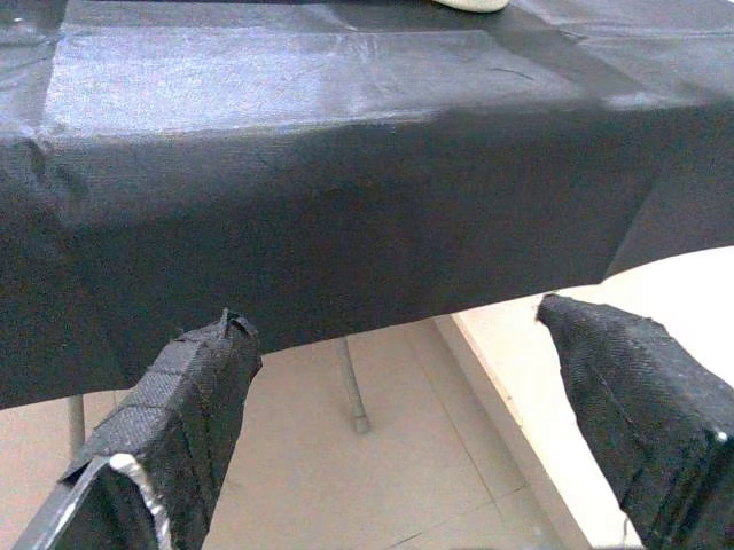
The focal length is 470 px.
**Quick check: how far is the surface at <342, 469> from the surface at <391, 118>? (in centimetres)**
72.5

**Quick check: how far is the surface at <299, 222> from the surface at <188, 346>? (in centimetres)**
11.4

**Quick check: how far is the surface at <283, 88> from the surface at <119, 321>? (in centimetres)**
11.5

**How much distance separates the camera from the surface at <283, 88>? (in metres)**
0.187

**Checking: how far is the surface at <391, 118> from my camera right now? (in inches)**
7.3

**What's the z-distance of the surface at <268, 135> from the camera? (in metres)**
0.169

